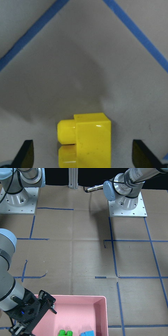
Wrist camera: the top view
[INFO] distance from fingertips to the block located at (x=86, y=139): 1.6 centimeters
